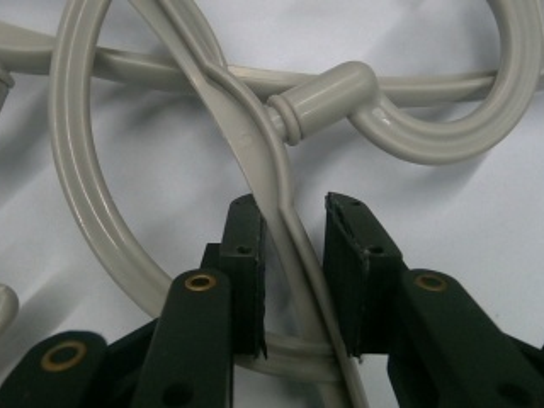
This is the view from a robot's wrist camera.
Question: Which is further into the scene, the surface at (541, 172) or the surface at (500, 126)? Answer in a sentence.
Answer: Looking at the surface at (541, 172) and the surface at (500, 126), the one further back is the surface at (541, 172).

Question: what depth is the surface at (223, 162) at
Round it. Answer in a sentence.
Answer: The z-distance from the camera to the surface at (223, 162) is 12 cm.

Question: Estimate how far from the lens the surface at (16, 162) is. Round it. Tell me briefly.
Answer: The depth of the surface at (16, 162) is 11 cm.

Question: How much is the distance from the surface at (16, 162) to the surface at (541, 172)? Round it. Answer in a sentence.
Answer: Measured in 3D, the distance from the surface at (16, 162) to the surface at (541, 172) is 17 cm.

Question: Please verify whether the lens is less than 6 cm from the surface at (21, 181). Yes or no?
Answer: No.

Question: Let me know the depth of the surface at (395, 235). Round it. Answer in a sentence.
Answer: The distance between the lens and the surface at (395, 235) is 12 cm.

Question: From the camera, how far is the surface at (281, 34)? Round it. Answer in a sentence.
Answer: The range from the camera to the surface at (281, 34) is 13 cm.

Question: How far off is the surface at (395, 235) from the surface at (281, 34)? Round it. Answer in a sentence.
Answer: As the crow flies, the surface at (281, 34) to the surface at (395, 235) is 8 cm.

